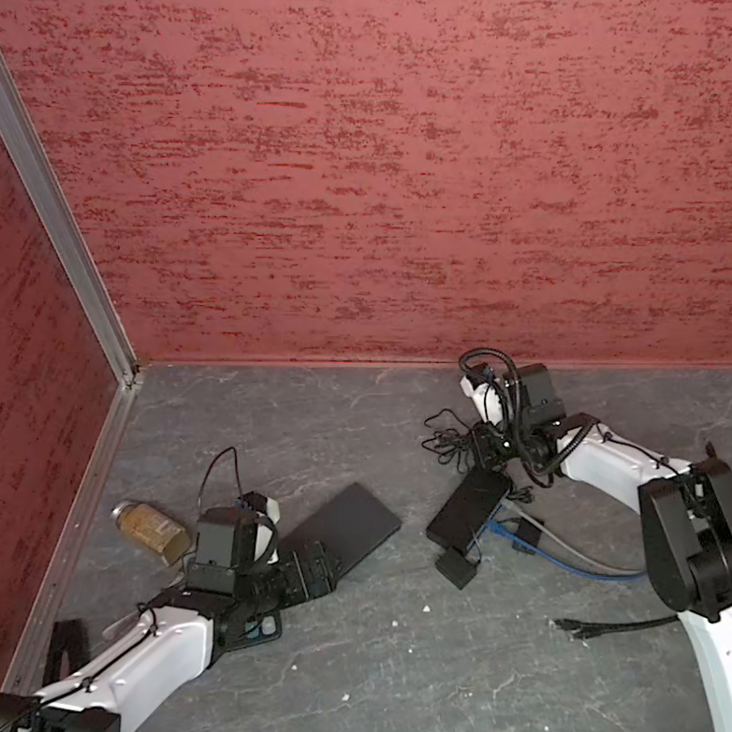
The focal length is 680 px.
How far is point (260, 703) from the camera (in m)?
0.858
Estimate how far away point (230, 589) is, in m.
0.706
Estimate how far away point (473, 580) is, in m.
0.964
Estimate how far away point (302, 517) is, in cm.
103.6
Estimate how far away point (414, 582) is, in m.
0.969
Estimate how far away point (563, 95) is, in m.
0.889
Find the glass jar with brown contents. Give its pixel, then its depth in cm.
(161, 535), 95.7 cm
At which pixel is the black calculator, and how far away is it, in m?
(263, 623), 0.907 m
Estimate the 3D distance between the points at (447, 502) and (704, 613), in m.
0.452
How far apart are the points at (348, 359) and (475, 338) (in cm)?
24.2
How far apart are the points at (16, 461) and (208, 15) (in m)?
0.643
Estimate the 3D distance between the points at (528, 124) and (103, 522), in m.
0.840
